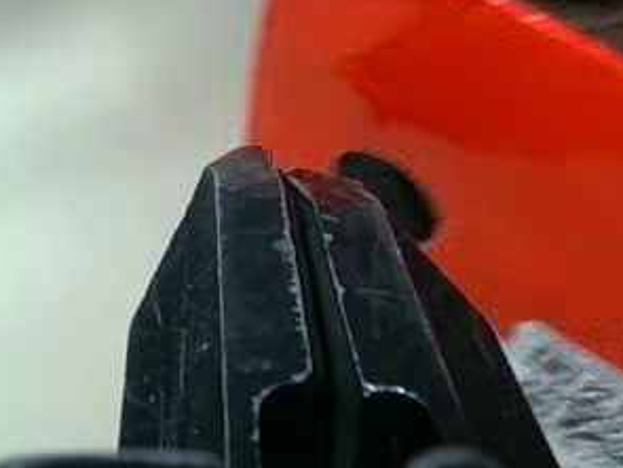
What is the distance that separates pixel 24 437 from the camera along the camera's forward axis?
13.4cm

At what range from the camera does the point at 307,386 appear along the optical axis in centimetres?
6.4

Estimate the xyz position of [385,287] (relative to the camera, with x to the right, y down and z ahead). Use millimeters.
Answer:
(6, 4, 75)

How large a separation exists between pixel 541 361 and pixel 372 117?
0.040 metres

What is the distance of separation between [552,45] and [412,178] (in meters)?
0.028

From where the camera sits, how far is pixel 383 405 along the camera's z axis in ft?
0.213

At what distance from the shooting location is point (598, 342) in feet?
0.368

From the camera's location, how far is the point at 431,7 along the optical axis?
0.097m

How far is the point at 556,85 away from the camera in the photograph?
9.3 cm

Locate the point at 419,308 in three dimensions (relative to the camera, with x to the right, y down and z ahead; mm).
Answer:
(9, 6, 74)

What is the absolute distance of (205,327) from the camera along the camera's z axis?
0.222ft

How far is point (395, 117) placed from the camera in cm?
11.0

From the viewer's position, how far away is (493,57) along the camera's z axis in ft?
0.313

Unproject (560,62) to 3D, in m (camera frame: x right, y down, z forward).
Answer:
(0.027, -0.019, 0.092)
